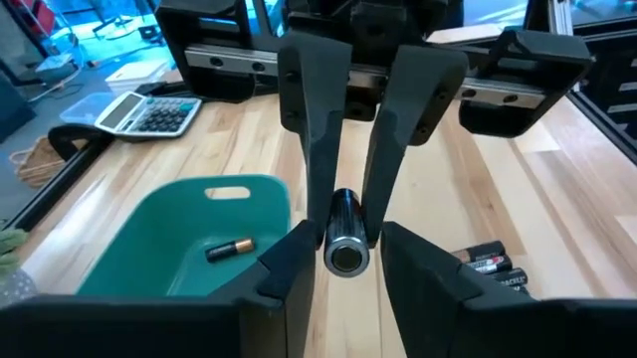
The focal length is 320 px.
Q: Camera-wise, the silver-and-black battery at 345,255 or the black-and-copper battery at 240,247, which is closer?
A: The silver-and-black battery.
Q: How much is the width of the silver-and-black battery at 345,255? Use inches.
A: Roughly 0.5 inches.
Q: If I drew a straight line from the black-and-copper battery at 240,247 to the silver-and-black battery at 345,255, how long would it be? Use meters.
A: Roughly 0.249 meters.
